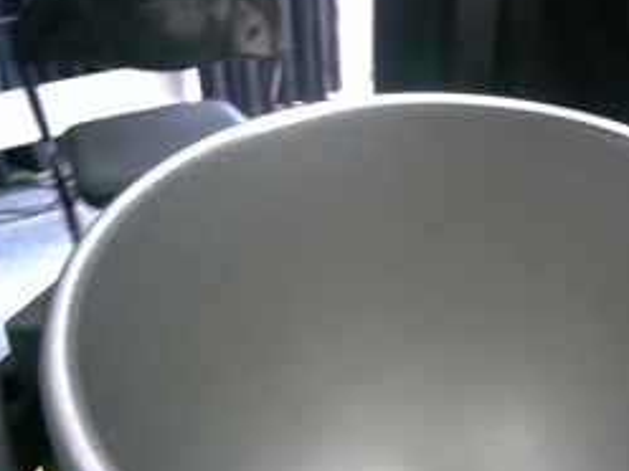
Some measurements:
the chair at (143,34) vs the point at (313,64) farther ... The point at (313,64).
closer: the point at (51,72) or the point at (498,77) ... The point at (498,77).
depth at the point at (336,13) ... 2.20 metres.
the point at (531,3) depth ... 1.27 metres.
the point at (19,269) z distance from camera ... 1.54 metres.
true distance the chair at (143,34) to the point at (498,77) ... 0.93 metres.
